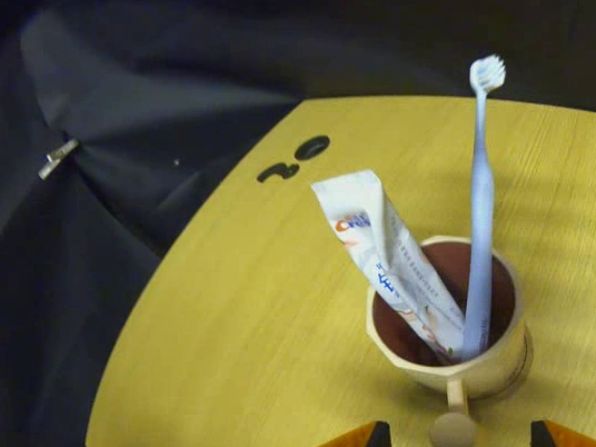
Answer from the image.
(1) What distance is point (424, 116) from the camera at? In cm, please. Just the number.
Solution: 44
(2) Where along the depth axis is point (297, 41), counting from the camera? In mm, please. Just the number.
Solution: 450
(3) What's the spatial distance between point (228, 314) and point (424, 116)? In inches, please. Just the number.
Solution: 14
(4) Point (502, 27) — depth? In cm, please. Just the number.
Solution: 27
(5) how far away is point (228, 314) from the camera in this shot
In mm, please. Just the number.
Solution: 381
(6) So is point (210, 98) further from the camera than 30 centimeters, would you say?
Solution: Yes
